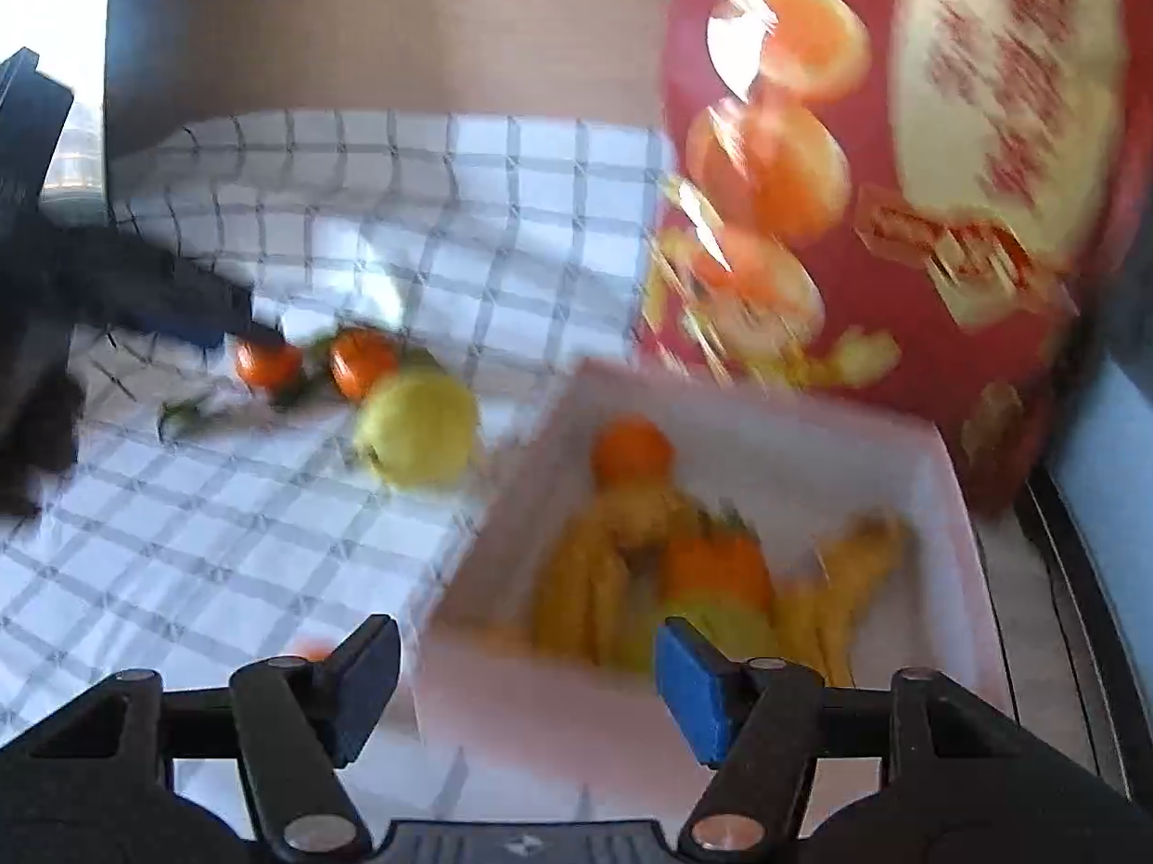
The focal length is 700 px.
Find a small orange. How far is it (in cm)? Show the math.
Position in the image: (633, 450)
Edges: (591, 455), (671, 444)
Size in pixels = sqrt((671 - 591)**2 + (455 - 444)**2) = 81 px
True size ~ 4.0 cm
Distance from the camera = focal length * true size / size in pixels = 700 * 4.0 / 81 = 34.6 cm
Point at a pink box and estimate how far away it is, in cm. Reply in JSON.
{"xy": [797, 463], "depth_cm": 33.4}
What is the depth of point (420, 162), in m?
0.459
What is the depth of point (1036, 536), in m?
0.329
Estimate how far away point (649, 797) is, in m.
0.218
